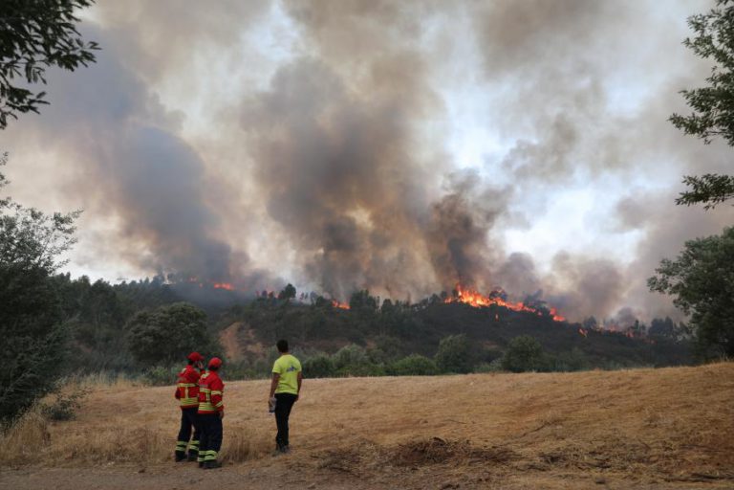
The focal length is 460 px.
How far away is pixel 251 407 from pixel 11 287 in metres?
10.3

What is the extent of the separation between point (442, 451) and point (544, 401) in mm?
7142

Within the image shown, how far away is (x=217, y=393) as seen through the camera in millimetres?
9719

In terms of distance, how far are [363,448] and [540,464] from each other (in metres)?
3.97

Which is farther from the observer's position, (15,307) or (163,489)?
(15,307)

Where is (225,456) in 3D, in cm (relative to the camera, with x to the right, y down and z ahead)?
(-309, 459, 1009)

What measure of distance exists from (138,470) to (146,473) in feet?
1.23

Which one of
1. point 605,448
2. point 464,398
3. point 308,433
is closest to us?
point 605,448

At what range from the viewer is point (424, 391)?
2052cm

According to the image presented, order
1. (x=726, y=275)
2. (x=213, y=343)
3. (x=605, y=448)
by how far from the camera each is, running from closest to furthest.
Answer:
(x=605, y=448) → (x=726, y=275) → (x=213, y=343)

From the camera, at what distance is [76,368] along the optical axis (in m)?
61.0

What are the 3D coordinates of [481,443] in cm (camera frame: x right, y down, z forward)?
(251, 436, 1019)

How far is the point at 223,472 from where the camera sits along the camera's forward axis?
908cm

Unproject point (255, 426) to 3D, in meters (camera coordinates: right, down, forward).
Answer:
(-3.71, 6.03, 15.45)

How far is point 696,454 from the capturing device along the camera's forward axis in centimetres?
796

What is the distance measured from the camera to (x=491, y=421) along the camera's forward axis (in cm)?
1307

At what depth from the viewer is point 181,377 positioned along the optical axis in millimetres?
10609

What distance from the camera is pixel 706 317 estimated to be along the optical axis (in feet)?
96.4

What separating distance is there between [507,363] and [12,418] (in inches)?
2405

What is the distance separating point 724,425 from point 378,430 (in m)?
8.11

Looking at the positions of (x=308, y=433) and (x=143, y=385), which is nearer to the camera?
(x=308, y=433)

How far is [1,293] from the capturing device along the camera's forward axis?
569 inches
